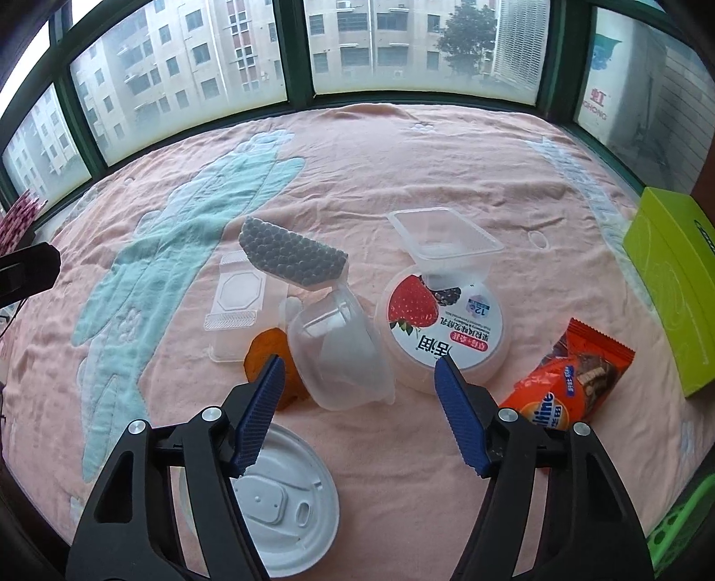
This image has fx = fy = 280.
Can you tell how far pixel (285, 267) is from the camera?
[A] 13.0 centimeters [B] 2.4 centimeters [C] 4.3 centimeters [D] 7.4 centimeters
A

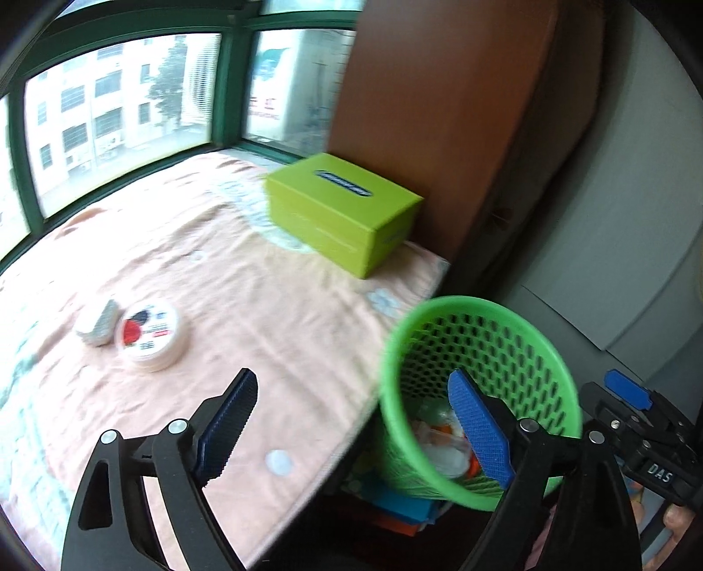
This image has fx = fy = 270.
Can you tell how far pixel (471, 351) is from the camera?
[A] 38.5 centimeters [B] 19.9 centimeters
A

